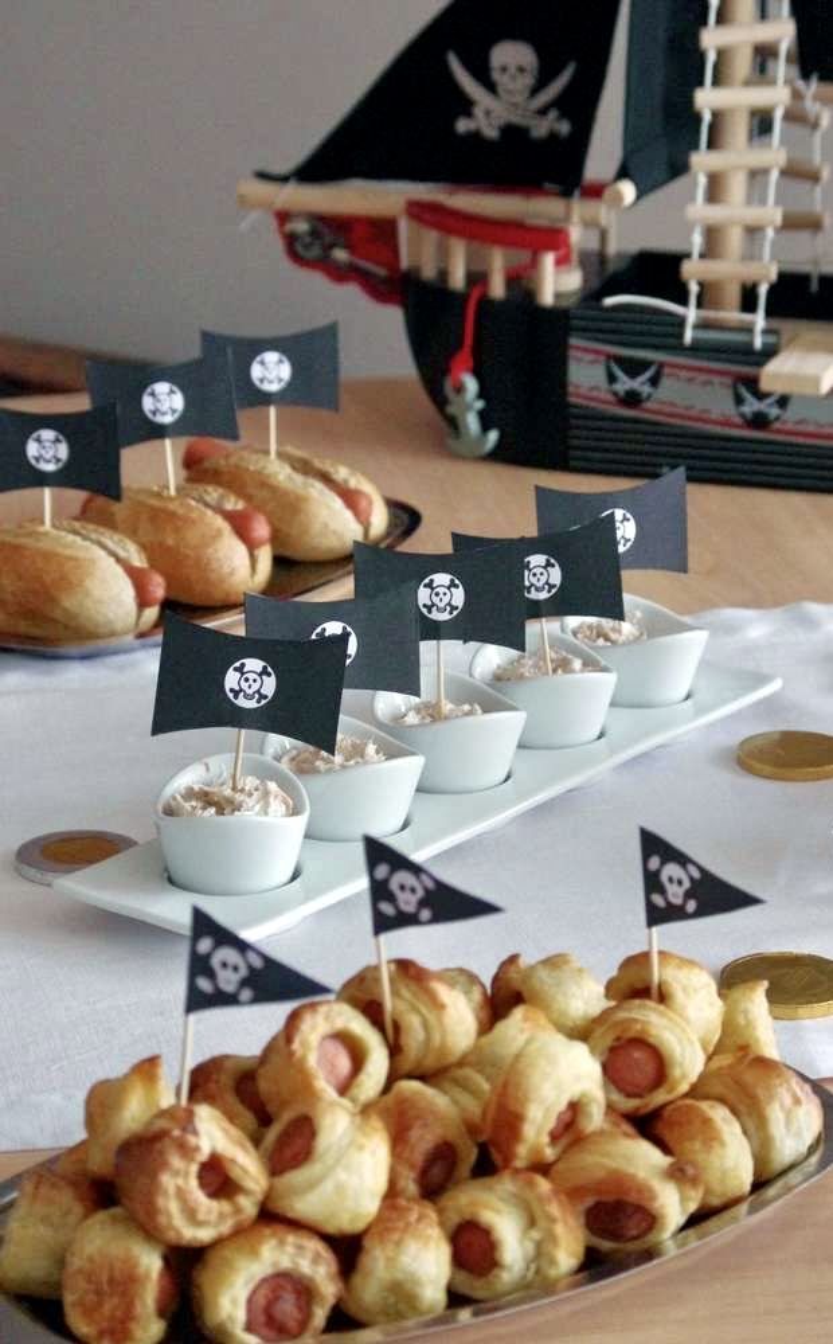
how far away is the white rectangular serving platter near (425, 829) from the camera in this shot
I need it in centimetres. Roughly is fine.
approximately 116 cm

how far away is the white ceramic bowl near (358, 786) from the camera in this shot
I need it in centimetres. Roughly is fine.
approximately 114 cm

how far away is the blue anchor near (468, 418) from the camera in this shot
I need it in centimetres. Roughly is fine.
approximately 174 cm

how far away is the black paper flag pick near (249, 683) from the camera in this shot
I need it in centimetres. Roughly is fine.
approximately 113 cm

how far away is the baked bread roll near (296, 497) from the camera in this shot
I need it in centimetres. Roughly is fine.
approximately 154 cm

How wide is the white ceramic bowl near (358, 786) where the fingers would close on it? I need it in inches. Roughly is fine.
approximately 2 in

